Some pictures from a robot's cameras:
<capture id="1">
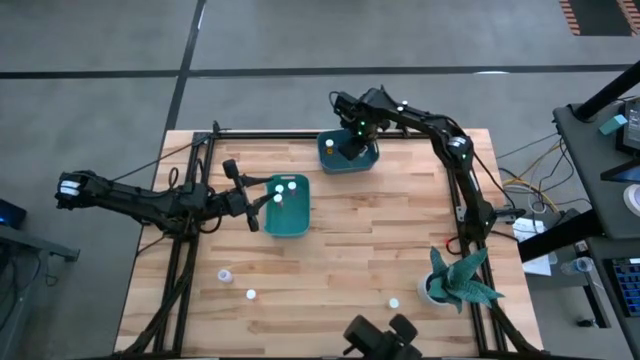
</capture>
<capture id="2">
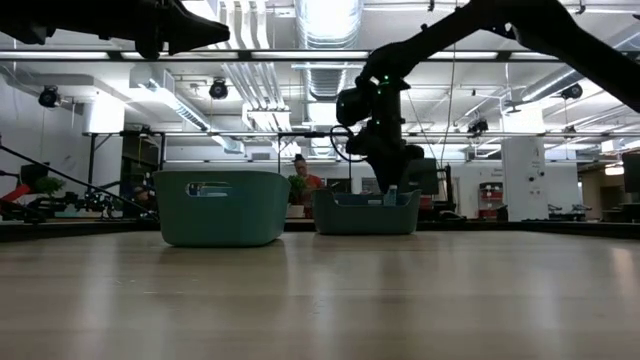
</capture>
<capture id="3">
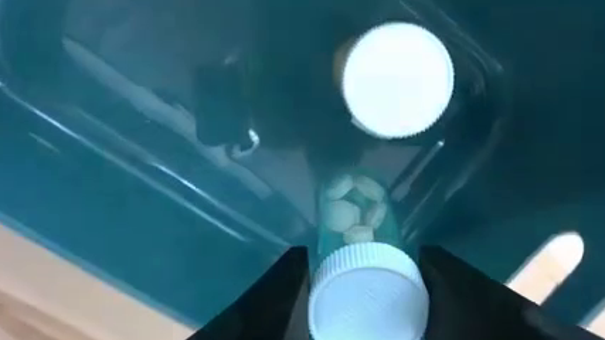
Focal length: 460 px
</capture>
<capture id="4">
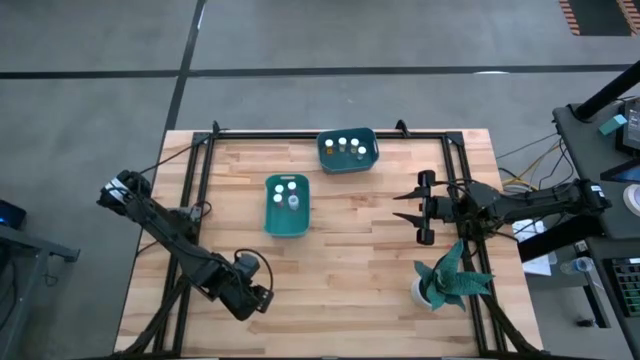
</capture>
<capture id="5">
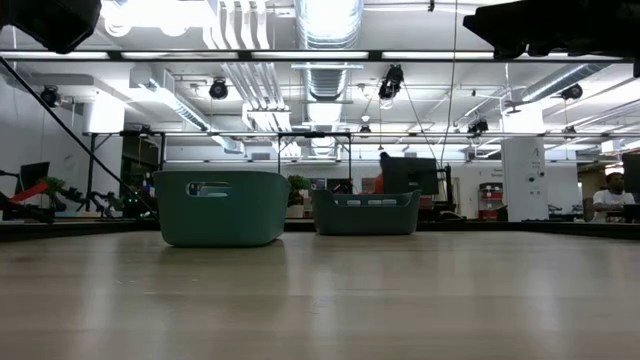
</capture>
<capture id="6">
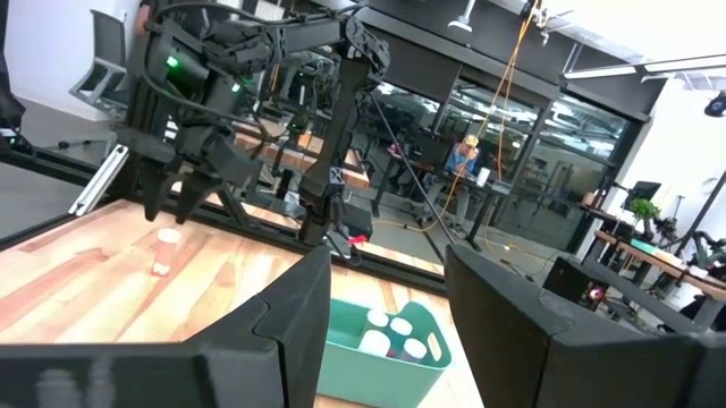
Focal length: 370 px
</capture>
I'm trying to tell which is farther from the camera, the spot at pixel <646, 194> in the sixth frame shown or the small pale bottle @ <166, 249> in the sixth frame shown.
The spot at pixel <646, 194> in the sixth frame shown
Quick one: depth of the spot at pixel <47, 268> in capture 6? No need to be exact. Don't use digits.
Four hundred thirty-seven millimetres
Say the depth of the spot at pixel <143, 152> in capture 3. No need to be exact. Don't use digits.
One hundred seventy-five millimetres
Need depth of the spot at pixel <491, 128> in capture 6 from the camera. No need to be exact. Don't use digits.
Four thousand three hundred ninety-eight millimetres
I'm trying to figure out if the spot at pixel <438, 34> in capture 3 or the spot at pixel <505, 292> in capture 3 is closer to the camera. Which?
The spot at pixel <505, 292> in capture 3
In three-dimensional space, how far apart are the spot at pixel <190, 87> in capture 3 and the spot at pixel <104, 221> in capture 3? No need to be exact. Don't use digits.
Fifty-five millimetres
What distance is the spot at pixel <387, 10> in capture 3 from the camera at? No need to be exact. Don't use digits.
One hundred fifty-six millimetres
